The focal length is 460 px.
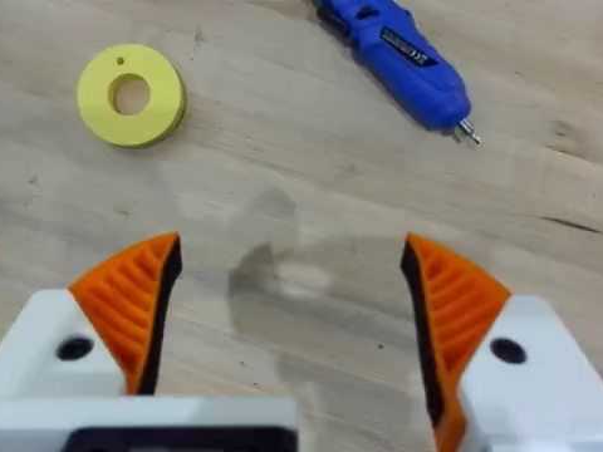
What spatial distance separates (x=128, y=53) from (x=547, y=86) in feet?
1.193

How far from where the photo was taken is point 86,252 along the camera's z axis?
39.2 cm

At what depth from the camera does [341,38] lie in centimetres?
40.6

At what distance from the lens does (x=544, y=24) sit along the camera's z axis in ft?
1.352

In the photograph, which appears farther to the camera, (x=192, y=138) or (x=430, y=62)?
(x=192, y=138)

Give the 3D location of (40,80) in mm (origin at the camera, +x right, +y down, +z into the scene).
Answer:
(-232, -129, 395)

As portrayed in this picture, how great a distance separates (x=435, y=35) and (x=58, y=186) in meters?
0.357

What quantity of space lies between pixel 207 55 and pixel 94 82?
99mm

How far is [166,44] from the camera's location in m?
0.400

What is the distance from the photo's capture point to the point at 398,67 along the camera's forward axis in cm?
36.6

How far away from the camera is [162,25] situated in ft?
1.314

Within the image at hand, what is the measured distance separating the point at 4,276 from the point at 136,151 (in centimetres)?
15.9

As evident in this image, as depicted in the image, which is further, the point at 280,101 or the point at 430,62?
the point at 280,101

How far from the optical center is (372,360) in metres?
0.398

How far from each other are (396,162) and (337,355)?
0.175 metres

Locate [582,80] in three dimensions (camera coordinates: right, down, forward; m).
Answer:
(0.245, -0.127, 0.412)

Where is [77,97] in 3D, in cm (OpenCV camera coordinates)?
(-19.9, -11.4, 39.6)

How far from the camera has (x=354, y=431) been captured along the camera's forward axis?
39.5 centimetres

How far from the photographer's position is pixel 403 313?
400 millimetres

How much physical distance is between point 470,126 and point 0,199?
0.413 metres
